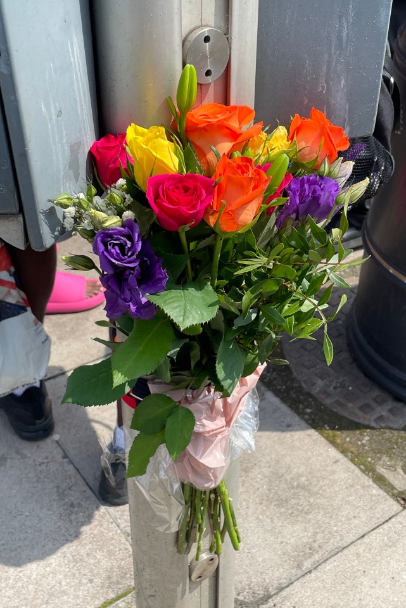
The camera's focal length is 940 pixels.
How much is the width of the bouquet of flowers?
29.4 centimeters
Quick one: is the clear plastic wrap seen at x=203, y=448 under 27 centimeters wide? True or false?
true
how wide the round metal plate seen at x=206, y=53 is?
5.1 centimeters
